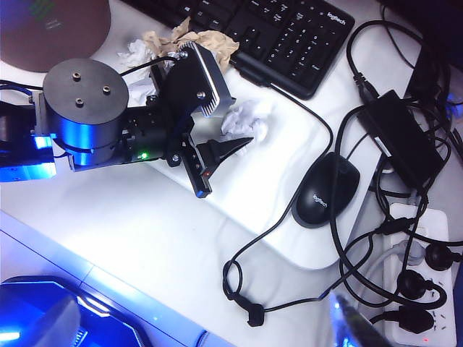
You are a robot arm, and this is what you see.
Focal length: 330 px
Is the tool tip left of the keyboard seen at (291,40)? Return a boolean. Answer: True
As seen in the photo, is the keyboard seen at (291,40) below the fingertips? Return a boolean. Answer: False.
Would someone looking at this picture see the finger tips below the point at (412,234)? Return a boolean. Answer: True.
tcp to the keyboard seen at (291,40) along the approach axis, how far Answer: 44.1 cm.
